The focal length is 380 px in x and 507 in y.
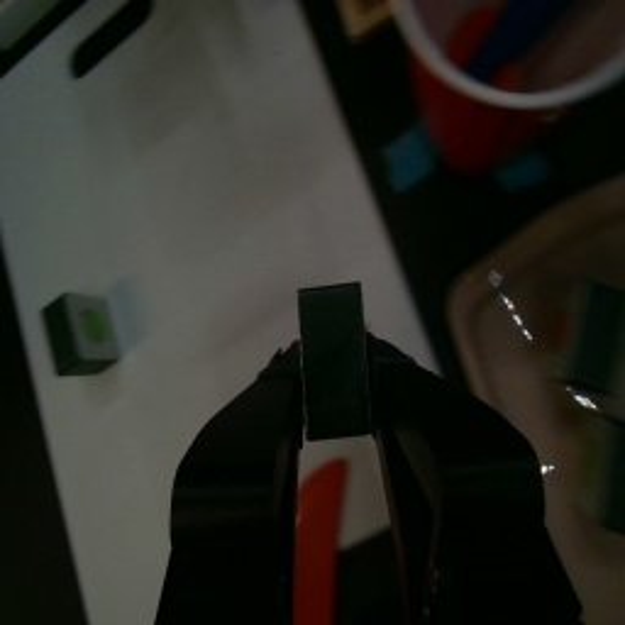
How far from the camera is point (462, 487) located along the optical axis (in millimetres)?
71

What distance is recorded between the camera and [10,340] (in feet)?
0.979

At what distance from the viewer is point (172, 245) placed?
10.54 inches

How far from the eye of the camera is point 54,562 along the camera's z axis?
0.278 metres

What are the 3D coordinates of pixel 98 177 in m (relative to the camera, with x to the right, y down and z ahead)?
(-0.163, -0.077, 0.286)

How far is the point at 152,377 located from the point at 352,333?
20.7 cm

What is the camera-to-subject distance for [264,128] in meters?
0.256

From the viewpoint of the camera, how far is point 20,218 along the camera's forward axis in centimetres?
30.2

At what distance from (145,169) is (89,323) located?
91 mm

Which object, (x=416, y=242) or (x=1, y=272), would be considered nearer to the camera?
(x=416, y=242)

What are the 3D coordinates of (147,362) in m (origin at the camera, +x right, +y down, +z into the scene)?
(-0.118, 0.026, 0.267)

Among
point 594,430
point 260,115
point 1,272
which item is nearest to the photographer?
point 594,430

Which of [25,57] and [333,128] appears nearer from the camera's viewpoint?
[333,128]

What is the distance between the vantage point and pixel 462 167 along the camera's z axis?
21.2 centimetres

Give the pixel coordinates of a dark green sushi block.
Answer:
(333, 345)

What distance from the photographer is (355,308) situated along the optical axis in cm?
10.2

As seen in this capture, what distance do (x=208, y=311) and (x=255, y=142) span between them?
0.091m

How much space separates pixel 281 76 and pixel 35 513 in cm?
30.0
